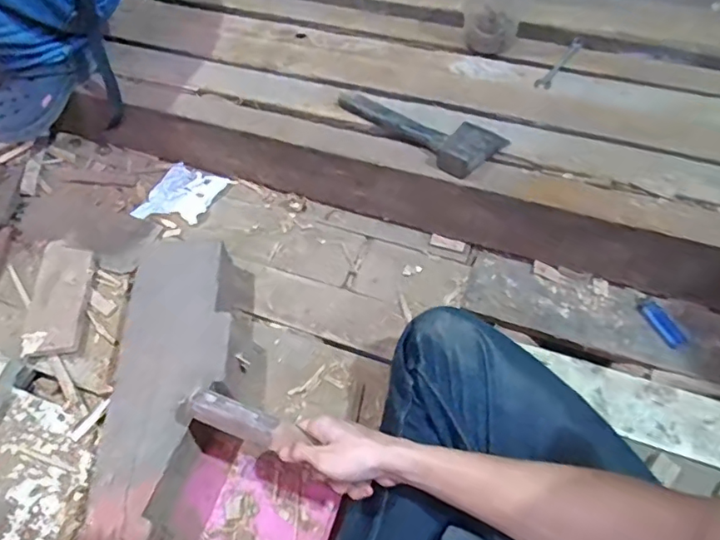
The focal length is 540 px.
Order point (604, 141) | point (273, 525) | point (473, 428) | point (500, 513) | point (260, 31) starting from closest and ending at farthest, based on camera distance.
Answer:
1. point (500, 513)
2. point (473, 428)
3. point (273, 525)
4. point (604, 141)
5. point (260, 31)

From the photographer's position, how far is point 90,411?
75.9cm

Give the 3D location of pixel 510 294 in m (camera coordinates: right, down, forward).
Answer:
(0.232, 0.035, 0.846)

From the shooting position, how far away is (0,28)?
2.540 feet

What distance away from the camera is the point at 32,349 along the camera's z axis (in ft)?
2.646

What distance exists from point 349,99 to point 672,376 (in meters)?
0.629

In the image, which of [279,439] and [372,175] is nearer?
[279,439]

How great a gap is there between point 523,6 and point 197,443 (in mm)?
978

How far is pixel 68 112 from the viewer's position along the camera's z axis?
41.77 inches

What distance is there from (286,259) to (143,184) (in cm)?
34.8

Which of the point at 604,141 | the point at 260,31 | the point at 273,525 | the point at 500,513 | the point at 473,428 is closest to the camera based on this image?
the point at 500,513

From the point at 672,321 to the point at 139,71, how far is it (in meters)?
1.017

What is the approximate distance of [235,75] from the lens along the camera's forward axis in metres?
0.987

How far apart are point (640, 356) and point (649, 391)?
2.01 inches

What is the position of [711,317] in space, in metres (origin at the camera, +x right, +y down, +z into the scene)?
(0.498, 0.065, 0.792)

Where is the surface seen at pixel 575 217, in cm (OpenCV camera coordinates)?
(30.2, -7.5, 76.7)

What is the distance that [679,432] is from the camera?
28.22 inches

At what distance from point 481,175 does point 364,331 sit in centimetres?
29.0

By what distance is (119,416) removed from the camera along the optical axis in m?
0.667

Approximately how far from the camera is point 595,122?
2.830 ft

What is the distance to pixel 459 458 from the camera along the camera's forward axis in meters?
0.522

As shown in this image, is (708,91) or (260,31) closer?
(708,91)

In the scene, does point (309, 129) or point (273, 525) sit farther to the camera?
point (309, 129)
